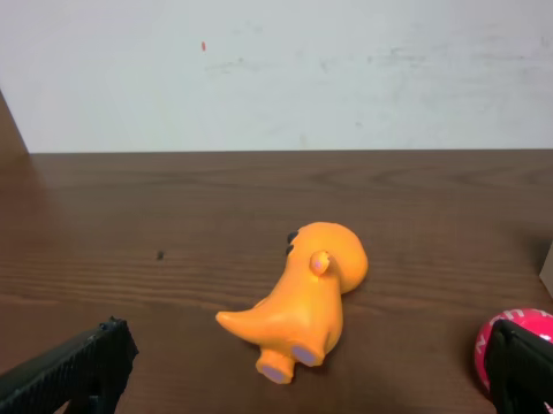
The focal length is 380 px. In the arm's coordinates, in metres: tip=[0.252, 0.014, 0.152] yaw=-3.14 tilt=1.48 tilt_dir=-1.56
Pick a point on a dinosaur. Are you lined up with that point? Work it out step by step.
Dinosaur: pixel (305, 293)
Going straight down, the gripper lands: below the image
Offset right in the image: about 0.000 m
Offset up in the image: about 0.123 m
Image right, in the arm's axes = (cos(yaw), sin(yaw)) = (cos(-3.14), sin(-3.14)) = (-1.000, -0.002)
Image up, in the arm's axes = (-sin(yaw), cos(yaw)) = (0.002, -1.000)
Move = offset right * image right + offset up * image up = 0.000 * (-1.000, -0.002) + 0.123 * (0.002, -1.000) = (0.000, -0.123) m
New position = tip + move = (0.252, 0.014) + (0.000, -0.123) = (0.252, -0.109) m
Length of the move = sqrt(0.000^2 + (-0.123)^2) = 0.123 m
Lined up (within 0.02 m)? 0.123 >= 0.02, so no
